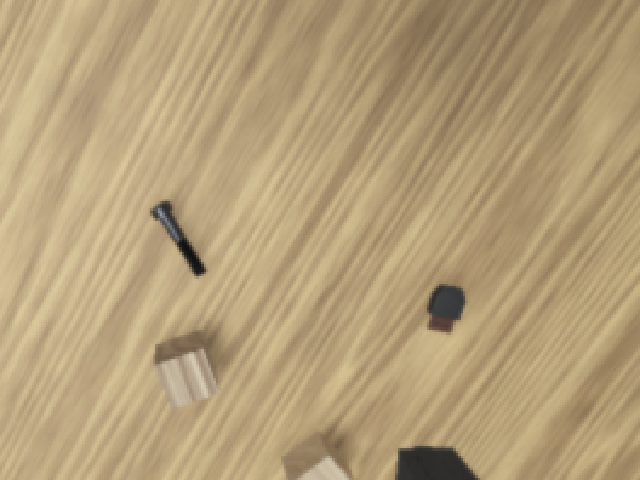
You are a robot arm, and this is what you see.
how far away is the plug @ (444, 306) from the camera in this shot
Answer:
Close to 0.404 meters.
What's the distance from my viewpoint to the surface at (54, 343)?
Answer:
Its depth is about 0.366 meters.
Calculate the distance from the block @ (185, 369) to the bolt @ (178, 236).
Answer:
I'd say 0.074 meters.
